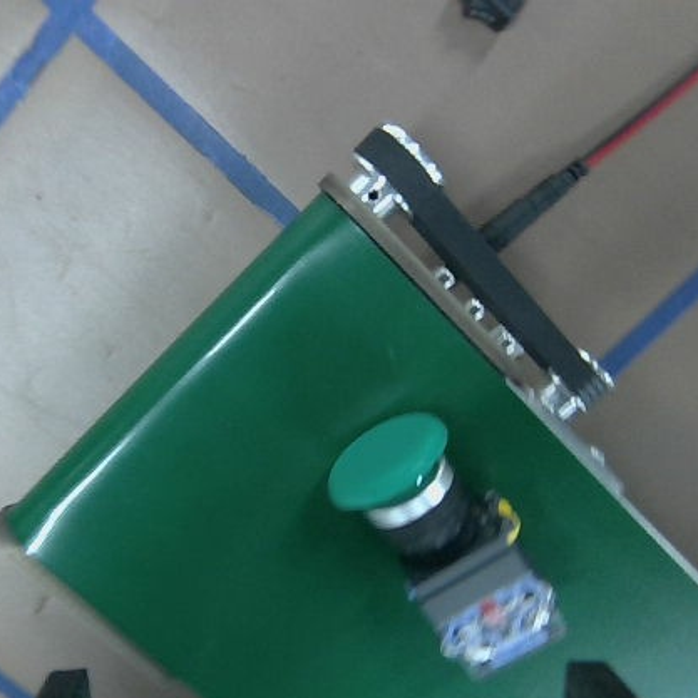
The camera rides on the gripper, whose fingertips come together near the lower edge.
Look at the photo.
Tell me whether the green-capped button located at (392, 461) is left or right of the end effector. Should be right.
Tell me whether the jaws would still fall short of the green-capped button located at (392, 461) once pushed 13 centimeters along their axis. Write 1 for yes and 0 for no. 0
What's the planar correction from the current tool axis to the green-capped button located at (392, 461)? Go 2.7 centimeters to the right and 3.2 centimeters up.
